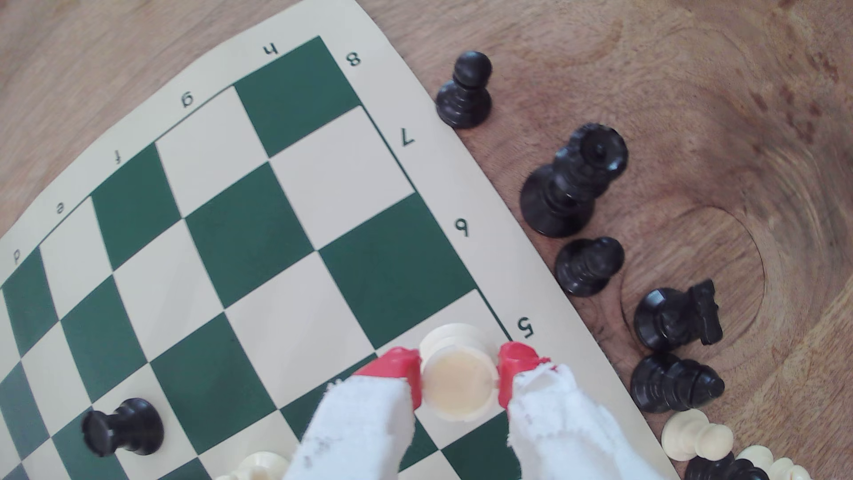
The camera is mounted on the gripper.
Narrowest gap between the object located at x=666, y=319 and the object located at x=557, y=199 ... 0.031 meters
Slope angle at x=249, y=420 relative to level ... 0 degrees
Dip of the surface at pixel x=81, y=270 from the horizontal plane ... 0 degrees
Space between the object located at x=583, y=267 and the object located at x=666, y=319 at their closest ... 0.015 meters
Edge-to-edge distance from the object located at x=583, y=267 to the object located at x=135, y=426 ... 0.142 meters
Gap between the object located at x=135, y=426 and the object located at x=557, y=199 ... 0.141 meters
